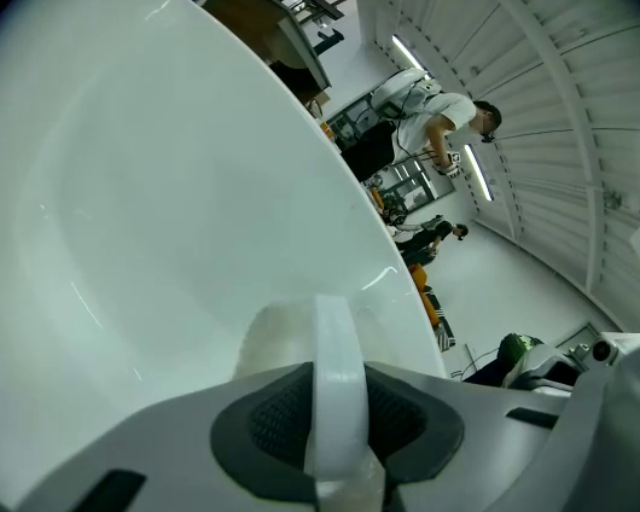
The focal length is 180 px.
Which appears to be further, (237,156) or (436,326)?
(436,326)

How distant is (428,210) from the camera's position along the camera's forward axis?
4.559 metres

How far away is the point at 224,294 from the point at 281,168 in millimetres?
165

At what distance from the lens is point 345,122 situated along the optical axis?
4673 mm

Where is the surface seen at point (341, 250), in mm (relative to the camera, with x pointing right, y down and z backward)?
(25, -7, -213)

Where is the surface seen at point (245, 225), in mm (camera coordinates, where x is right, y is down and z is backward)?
(-83, -36, -199)

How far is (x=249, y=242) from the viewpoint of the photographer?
0.204 meters

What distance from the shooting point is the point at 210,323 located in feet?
0.717

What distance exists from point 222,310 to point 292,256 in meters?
0.119

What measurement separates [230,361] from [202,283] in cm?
11.9

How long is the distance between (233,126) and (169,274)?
19.7cm

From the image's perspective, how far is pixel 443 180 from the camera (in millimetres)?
4317

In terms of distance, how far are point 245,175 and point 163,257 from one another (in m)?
0.150

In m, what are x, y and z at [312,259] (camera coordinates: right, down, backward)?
(-0.009, 0.003, -0.213)

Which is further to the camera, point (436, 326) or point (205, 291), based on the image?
point (436, 326)

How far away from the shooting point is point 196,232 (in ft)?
0.645

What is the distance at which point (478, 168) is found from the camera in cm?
276.1

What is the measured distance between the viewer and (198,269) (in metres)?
0.205

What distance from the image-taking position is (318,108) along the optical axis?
161.61 inches

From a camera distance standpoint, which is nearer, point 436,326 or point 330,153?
point 330,153

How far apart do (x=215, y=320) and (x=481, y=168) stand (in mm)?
4563
